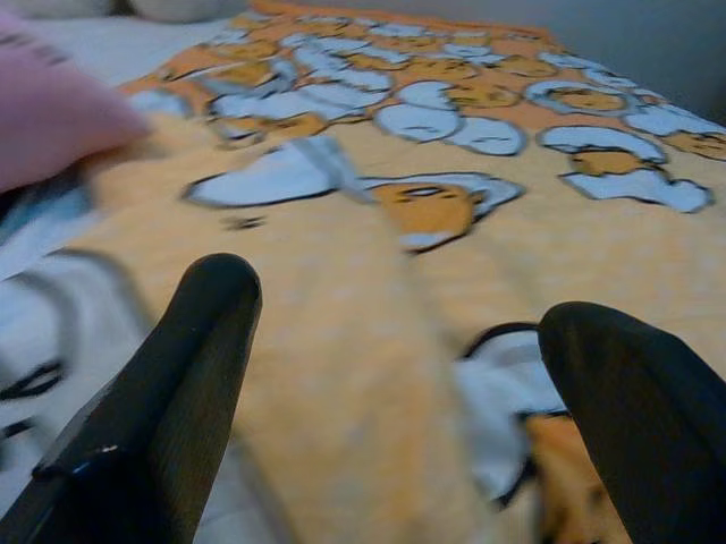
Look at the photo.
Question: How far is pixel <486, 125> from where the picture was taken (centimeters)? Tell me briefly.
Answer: Estimated at 61.1 cm.

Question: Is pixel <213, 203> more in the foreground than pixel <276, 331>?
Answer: no

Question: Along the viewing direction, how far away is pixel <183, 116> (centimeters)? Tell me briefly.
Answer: That's 56.9 cm.

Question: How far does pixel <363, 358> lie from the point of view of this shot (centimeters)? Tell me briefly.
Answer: The depth is 23.9 cm.

